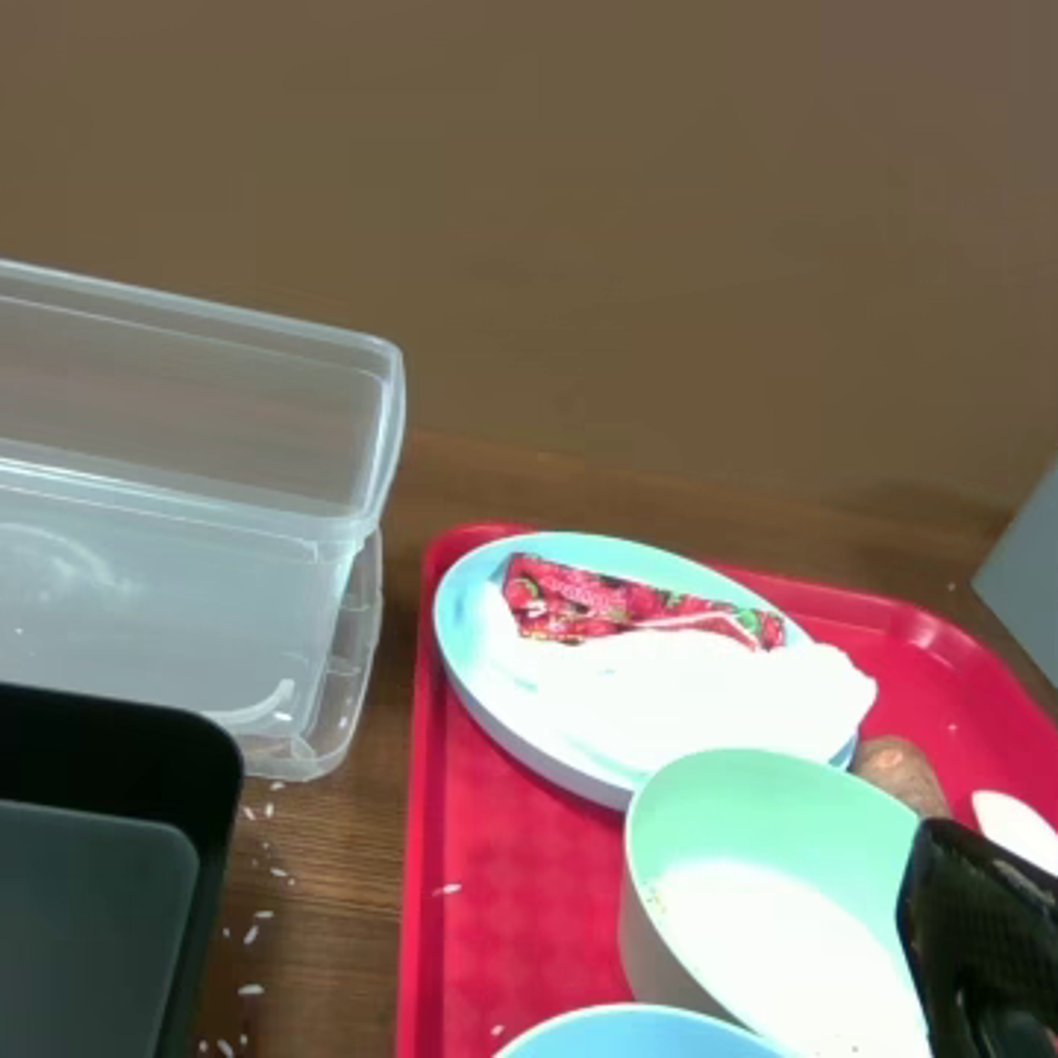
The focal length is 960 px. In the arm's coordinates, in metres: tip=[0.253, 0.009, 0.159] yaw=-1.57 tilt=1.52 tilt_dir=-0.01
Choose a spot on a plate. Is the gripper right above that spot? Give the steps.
Plate: at (530, 706)
Where the gripper would land: below the image
Error right in the image ≈ 0.070 m
Error up in the image ≈ 0.233 m
Image right, in the arm's axes = (cos(yaw), sin(yaw)) = (cos(-1.57), sin(-1.57)) = (0.001, -1.000)
Image up, in the arm's axes = (-sin(yaw), cos(yaw)) = (1.000, 0.001)
Move = error right × image right + error up × image up = 0.070 × (0.001, -1.000) + 0.233 × (1.000, 0.001) = (0.233, -0.070) m
Target = tip + move = (0.253, 0.009) + (0.233, -0.070) = (0.486, -0.061) m
Length of the move = √(0.233² + (-0.070)²) = 0.243 m
Lined up (within 0.02 m)? 0.243 ≥ 0.02, so no
